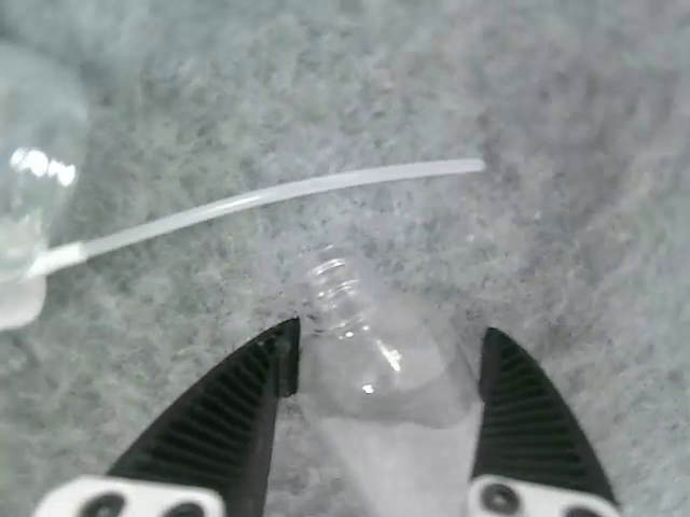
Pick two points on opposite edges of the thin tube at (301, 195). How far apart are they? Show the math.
Physical size ≈ 10.3 cm
Opposite edges: (36, 259), (457, 159)
Apparent size = sqrt((457 - 36)^2 + (259 - 159)^2) = 433 px
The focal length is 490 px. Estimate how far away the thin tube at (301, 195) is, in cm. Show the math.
Distance from the camera = focal length * physical size / apparent size = 490 * 10.3 / 433 = 11.7 cm
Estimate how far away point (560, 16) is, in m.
0.106
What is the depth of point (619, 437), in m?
0.173
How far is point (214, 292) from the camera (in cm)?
12.7
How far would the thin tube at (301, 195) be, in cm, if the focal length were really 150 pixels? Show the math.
Distance from the camera = focal length * physical size / apparent size = 150 * 10.3 / 433 = 3.6 cm
